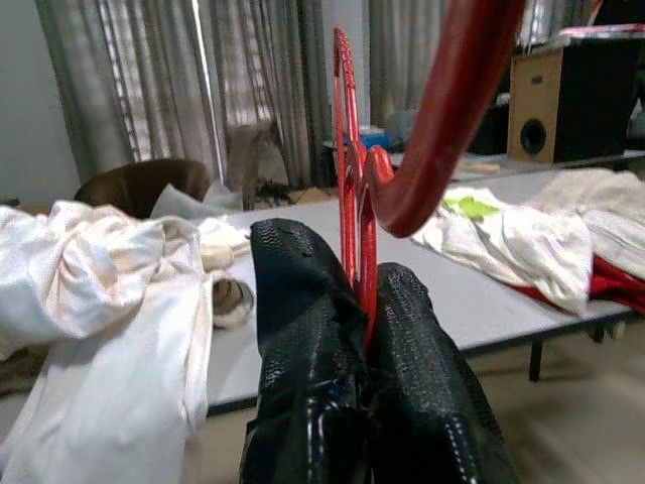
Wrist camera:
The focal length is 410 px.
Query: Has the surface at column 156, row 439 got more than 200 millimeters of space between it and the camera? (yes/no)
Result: Yes
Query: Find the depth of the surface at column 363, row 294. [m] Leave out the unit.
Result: 0.081
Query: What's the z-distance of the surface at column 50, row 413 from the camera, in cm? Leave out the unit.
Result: 33.9
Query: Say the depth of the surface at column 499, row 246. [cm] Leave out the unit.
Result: 54.7
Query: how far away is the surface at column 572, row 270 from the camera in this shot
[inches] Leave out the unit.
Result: 18.1
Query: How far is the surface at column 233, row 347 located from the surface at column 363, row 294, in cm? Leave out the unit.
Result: 36.2
